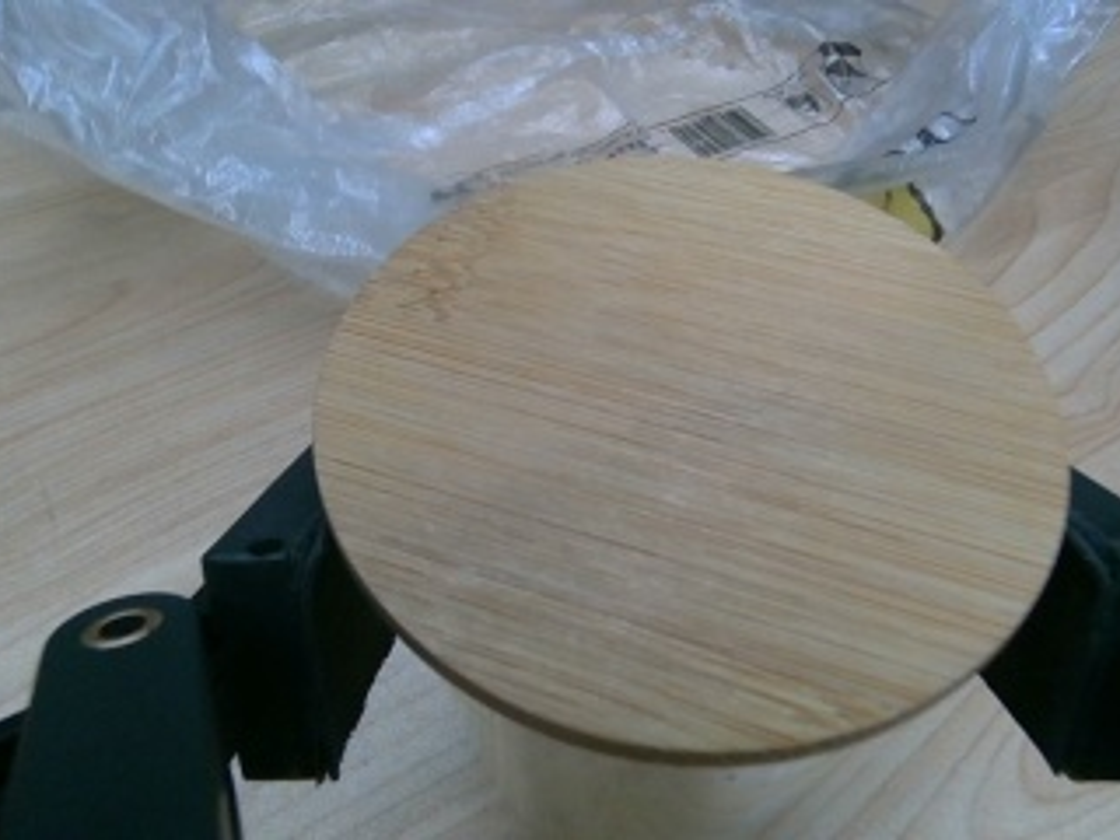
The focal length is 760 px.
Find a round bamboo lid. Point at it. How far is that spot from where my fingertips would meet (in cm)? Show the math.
Where the fingertips would meet: at (650, 470), depth ≈ 11.4 cm
Round bamboo lid: at (680, 439), depth ≈ 6.9 cm
Ahead = object depth - fingertip depth = 6.9 - 11.4 = -4.5 cm
Right of the fingertips ≈ -0.1 cm
Down from the fingertips ≈ -0.6 cm
Total distance = √(ahead² + right² + down²) = √((-4.5)² + (-0.1)² + (-0.6)²) = 4.5 cm
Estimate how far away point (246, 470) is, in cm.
20.4
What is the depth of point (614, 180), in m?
0.090
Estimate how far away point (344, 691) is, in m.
0.079
